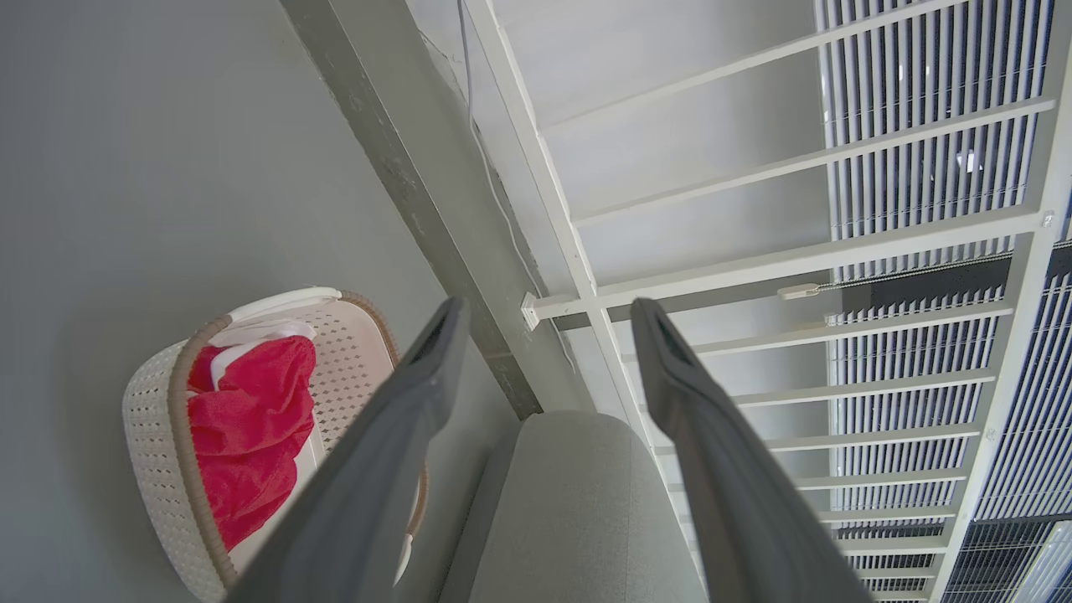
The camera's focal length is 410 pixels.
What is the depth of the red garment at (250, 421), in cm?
34.4
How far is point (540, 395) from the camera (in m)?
0.978
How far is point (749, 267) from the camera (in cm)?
81.1
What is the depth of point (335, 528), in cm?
5.6
